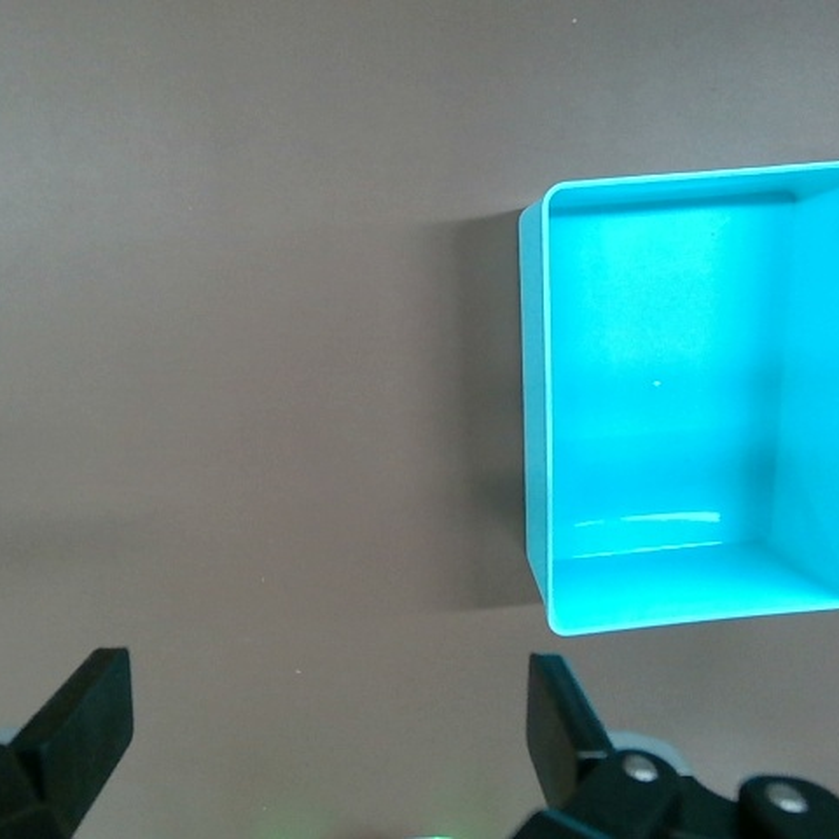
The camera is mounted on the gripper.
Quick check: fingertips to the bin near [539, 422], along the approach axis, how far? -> Estimated 341 millimetres.
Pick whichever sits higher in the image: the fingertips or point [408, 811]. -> The fingertips are higher in the image.
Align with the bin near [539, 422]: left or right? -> Should be right.
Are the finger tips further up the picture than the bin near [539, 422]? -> No.
